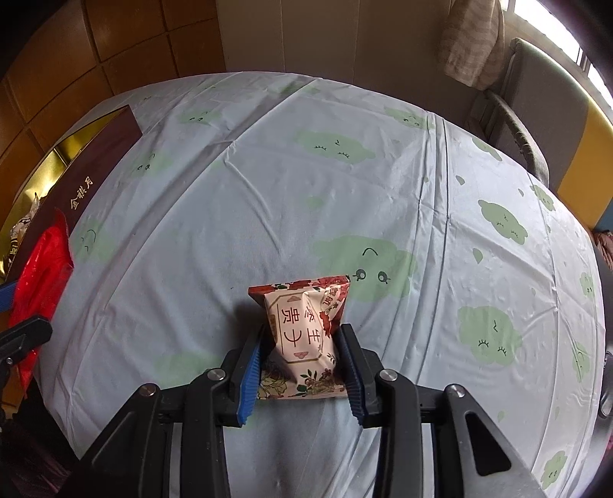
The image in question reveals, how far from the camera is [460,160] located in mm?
199

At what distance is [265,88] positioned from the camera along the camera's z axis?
26.7 centimetres

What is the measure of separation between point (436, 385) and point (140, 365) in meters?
0.175

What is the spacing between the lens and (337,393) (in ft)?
0.321

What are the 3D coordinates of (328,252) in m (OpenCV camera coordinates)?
(0.017, -0.010, 0.145)

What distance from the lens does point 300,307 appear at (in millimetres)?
103

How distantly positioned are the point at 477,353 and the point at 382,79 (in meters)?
1.229

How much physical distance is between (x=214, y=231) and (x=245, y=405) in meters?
0.115

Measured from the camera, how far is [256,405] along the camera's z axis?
0.343 feet

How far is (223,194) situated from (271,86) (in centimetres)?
24.0

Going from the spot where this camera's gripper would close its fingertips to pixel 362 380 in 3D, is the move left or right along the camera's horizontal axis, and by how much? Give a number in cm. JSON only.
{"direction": "right", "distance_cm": 2.0}

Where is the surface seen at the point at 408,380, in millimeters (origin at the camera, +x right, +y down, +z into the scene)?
(38, 40, 71)

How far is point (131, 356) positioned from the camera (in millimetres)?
111

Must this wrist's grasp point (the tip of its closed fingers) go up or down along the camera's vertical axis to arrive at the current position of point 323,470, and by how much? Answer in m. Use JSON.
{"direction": "down", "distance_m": 0.068}

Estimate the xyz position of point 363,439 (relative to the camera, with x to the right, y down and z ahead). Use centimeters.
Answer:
(3.2, 9.0, 9.6)

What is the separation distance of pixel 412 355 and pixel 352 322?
0.135ft

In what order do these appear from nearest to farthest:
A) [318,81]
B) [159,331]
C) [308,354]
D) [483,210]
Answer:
[308,354]
[159,331]
[483,210]
[318,81]

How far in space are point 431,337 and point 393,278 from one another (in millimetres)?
44

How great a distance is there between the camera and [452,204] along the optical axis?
0.169 metres

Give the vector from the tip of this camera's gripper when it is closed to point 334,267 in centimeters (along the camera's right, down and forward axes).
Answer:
(1.9, -3.6, 1.1)

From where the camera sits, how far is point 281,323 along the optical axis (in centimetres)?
10.0

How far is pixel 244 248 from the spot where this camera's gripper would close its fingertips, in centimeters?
6.3

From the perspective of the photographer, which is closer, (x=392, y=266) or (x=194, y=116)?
(x=392, y=266)

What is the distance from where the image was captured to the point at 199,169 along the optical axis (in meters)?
0.181

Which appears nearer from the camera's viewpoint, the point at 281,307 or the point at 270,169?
the point at 281,307

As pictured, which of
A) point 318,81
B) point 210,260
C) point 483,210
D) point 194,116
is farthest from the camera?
point 318,81
